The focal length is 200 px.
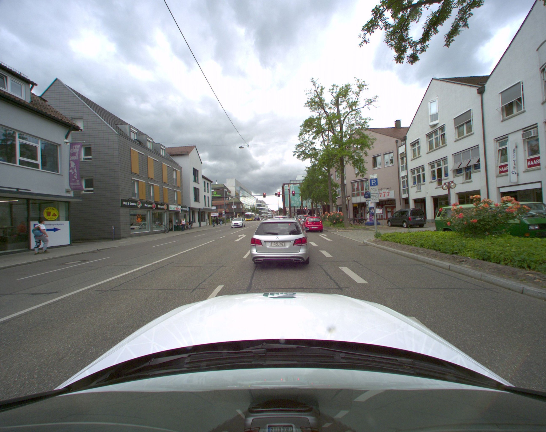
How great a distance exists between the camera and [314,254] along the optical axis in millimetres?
8068

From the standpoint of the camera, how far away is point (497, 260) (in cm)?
516

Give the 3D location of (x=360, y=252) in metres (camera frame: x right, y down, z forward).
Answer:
(3.43, 1.51, 8.34)

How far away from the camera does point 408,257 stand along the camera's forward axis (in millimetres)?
7243

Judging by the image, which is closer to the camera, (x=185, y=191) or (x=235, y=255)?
(x=235, y=255)

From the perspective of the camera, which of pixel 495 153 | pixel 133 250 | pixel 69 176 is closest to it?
pixel 133 250

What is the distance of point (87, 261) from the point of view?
8.02 metres

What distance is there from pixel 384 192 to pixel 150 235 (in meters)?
33.2

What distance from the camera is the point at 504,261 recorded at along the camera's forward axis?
501cm

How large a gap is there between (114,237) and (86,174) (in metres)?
5.85

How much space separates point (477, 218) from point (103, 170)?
2440 centimetres

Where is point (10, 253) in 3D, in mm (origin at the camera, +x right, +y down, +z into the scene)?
(-13828, 1959, 10598)

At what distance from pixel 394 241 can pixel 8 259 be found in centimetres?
1762

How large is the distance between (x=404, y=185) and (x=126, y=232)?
35.0 meters

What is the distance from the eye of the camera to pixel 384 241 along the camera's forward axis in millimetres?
9891

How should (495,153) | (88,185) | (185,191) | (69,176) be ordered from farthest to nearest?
(185,191) → (88,185) → (495,153) → (69,176)

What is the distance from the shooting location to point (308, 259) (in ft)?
21.3

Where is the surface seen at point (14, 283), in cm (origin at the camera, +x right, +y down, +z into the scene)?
(-665, 173, 519)

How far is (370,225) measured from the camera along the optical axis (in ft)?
77.7

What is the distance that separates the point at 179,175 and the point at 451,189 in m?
32.5

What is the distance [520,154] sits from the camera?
1486 cm

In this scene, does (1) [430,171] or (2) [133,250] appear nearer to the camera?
(2) [133,250]
